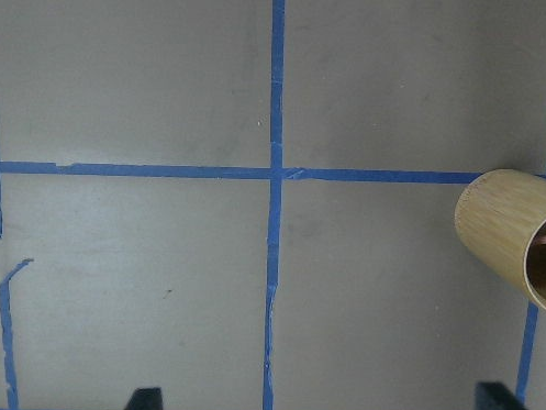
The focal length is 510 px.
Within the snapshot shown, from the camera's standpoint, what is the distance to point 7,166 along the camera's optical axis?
44.5cm

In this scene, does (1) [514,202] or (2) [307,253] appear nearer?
(1) [514,202]

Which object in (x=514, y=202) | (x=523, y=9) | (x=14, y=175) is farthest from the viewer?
(x=14, y=175)

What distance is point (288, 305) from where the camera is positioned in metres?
0.47

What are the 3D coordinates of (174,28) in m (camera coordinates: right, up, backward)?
(-0.081, 0.145, -0.418)

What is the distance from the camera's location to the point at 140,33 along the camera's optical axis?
41.9 centimetres

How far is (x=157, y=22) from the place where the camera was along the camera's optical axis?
417mm

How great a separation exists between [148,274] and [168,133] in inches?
5.07

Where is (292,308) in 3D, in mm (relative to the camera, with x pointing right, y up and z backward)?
(18, -95, -466)

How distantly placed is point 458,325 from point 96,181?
0.35 metres

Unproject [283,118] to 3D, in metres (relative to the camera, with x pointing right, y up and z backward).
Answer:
(0.009, 0.074, -0.431)

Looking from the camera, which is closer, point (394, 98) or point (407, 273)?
point (394, 98)

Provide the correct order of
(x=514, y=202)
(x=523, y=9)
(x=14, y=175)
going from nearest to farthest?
(x=514, y=202)
(x=523, y=9)
(x=14, y=175)

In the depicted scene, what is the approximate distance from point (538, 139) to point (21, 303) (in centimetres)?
48.4

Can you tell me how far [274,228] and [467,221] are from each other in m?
0.16

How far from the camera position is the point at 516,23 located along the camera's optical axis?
0.41 metres

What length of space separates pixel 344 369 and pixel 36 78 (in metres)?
0.38

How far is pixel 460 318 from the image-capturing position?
463 millimetres

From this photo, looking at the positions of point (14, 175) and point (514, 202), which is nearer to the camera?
point (514, 202)

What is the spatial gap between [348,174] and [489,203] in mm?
116

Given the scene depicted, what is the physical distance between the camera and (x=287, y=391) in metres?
0.48

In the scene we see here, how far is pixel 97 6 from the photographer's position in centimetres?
41.6

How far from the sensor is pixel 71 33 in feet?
1.38
